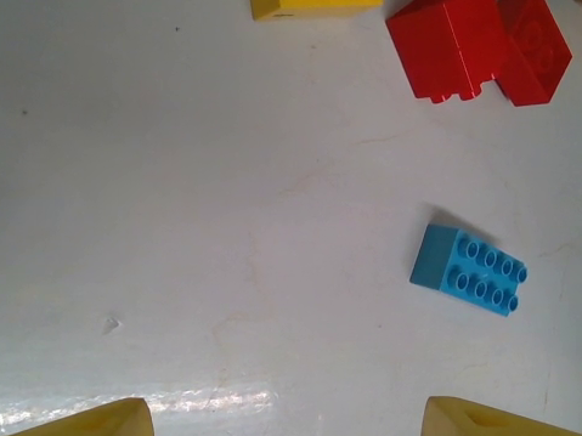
what sideways direction should the loose blue brick near (469, 270) move in to be centred in the image horizontally?
Left.
Is the loose blue brick near (469, 270) under 1 cm across? (Y/N)
N.
